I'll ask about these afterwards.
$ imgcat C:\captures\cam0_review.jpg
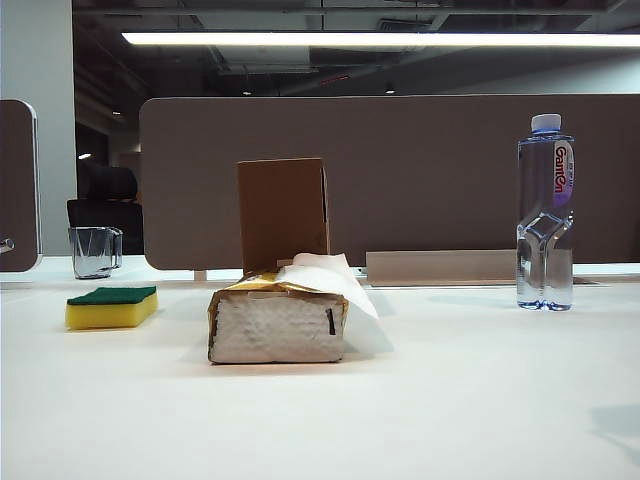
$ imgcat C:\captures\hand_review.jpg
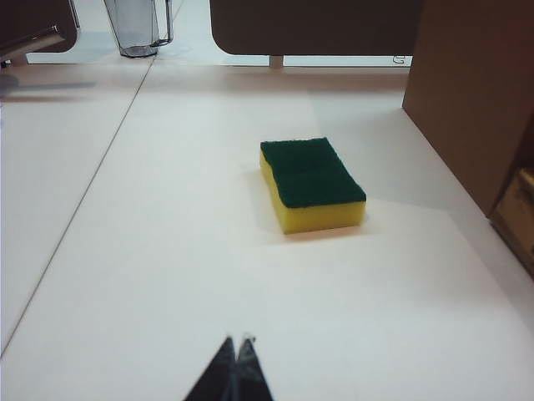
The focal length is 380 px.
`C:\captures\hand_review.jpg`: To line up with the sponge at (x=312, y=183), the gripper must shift right.
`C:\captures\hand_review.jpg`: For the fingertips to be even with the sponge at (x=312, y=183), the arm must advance 22 centimeters.
